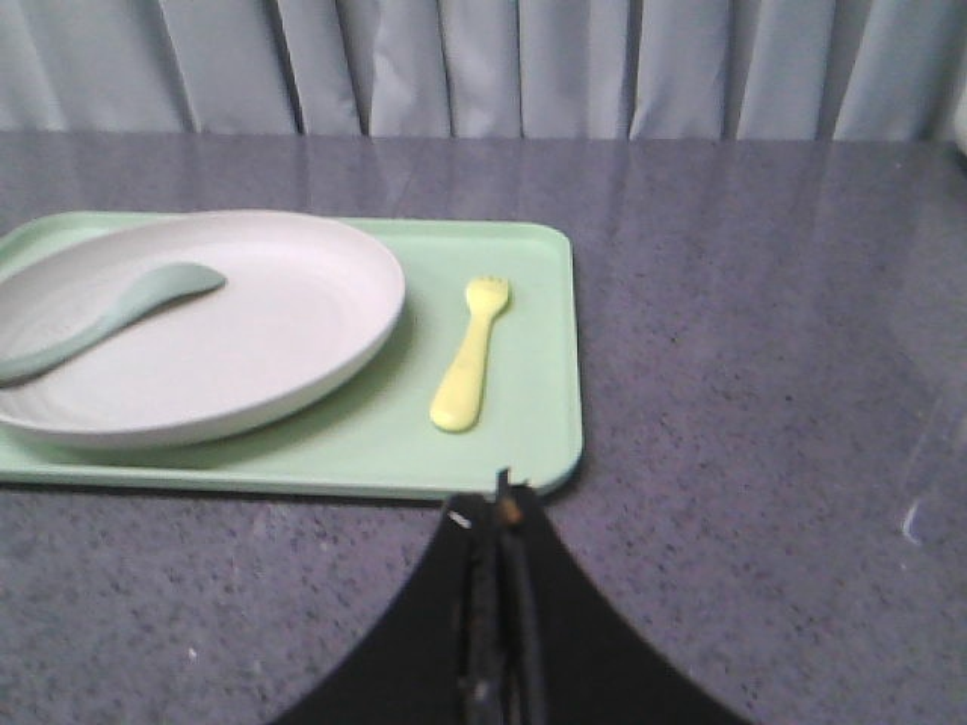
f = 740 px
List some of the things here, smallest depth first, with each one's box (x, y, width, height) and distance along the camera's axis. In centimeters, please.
1. green tray: [0, 211, 582, 287], 34.1 cm
2. yellow plastic fork: [429, 276, 80, 156], 35.0 cm
3. grey-green spoon: [0, 263, 227, 124], 42.5 cm
4. white plate: [0, 210, 405, 239], 44.6 cm
5. white curtain: [0, 0, 967, 139], 69.2 cm

